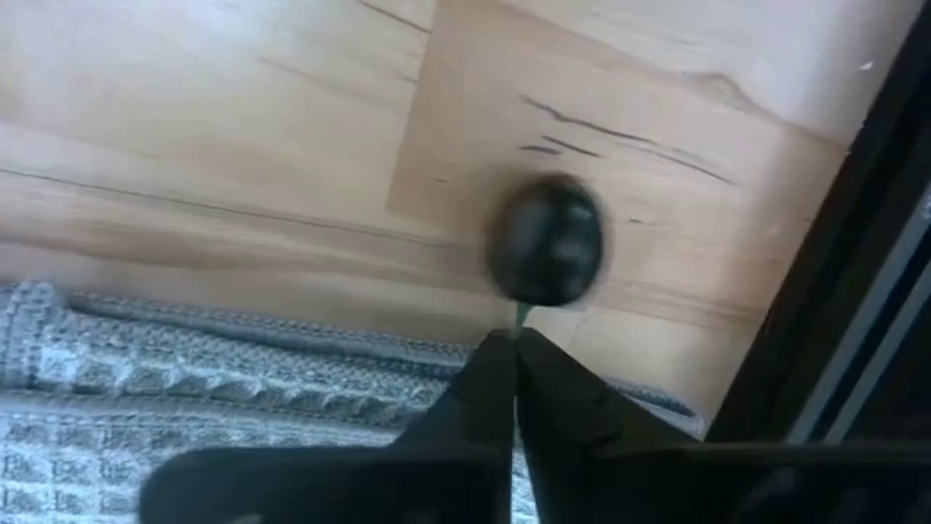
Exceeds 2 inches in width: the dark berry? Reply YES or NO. NO.
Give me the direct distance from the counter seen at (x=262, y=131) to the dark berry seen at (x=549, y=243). 2 inches.
